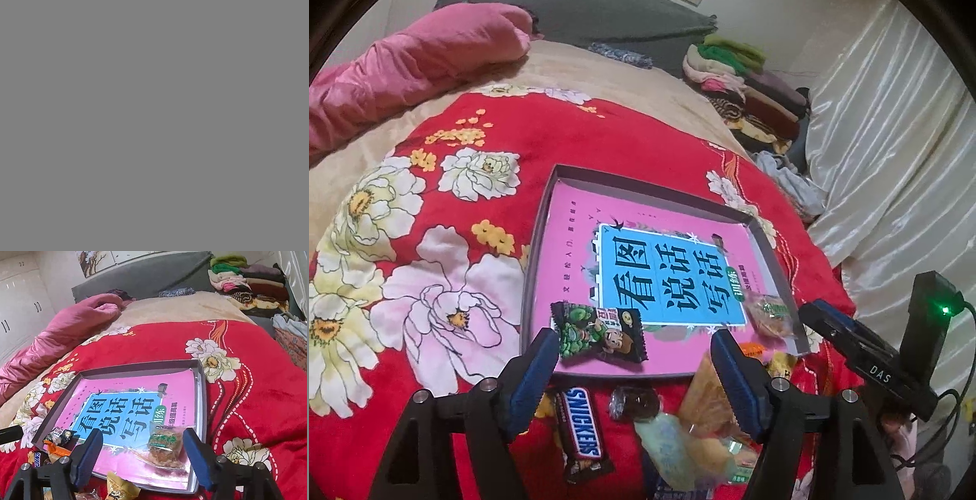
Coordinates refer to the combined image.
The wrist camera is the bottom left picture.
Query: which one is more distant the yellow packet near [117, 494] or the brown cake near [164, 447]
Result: Farther: the brown cake
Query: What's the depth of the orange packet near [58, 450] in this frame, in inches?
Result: About 5.0 in from the camera.
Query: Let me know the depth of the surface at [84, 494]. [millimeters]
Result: I'd say 108 mm.
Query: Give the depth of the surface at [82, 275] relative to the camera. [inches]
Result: I'd say 71.9 in.
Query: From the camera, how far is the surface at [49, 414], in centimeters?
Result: 24.9 cm from the camera.
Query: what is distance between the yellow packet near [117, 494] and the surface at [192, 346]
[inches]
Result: That's roughly 14.3 in.
